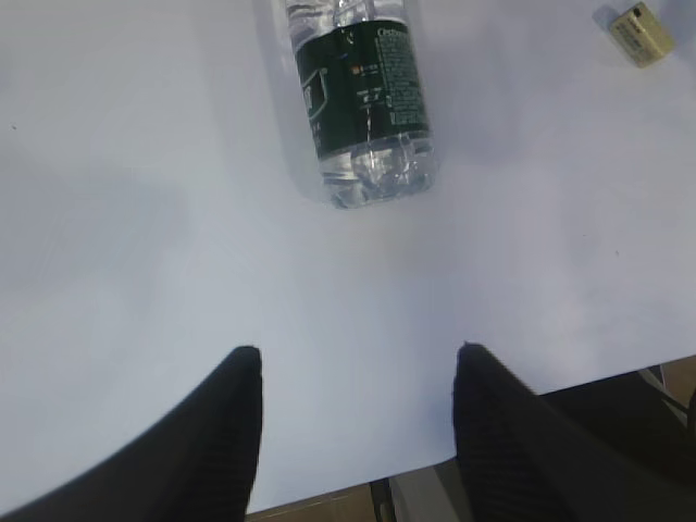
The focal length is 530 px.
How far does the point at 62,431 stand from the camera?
30.8 centimetres

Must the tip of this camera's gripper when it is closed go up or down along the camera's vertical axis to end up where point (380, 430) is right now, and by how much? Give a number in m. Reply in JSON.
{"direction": "down", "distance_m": 0.078}

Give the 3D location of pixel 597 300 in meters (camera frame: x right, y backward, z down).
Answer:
(0.147, -0.319, 0.034)

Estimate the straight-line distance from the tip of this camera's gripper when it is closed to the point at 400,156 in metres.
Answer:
0.156

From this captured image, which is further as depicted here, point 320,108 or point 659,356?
point 659,356

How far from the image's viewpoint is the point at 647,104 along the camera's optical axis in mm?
317

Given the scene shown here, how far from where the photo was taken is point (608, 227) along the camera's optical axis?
1.043 feet

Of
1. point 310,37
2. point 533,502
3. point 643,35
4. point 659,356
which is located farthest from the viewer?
point 659,356

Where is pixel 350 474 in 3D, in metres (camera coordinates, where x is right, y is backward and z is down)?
(0.001, -0.316, 0.136)

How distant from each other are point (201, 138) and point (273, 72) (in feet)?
0.183

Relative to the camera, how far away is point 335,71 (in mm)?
254

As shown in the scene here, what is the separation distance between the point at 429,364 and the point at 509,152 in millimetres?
133

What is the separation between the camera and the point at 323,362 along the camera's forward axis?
0.314 meters

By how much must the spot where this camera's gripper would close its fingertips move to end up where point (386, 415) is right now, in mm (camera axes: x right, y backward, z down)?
(20, -195, 70)

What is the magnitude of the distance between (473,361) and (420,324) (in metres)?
0.209

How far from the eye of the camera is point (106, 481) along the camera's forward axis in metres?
0.069

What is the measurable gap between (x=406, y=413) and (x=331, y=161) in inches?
6.15

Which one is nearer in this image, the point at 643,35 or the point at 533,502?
the point at 533,502

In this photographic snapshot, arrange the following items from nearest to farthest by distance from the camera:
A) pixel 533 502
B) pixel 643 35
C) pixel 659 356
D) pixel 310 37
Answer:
pixel 533 502 < pixel 310 37 < pixel 643 35 < pixel 659 356

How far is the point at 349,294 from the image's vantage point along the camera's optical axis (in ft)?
1.027

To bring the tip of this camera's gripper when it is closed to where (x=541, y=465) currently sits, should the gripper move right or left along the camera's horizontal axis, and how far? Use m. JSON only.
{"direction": "right", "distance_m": 0.024}

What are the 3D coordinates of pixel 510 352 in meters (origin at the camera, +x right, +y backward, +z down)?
(0.096, -0.318, 0.065)

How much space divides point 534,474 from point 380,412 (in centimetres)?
24.9

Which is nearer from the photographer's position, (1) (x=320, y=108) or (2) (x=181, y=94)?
(1) (x=320, y=108)

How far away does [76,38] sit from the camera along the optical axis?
302mm

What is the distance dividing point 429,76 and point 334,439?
21.9cm

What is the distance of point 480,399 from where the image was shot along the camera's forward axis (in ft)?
0.329
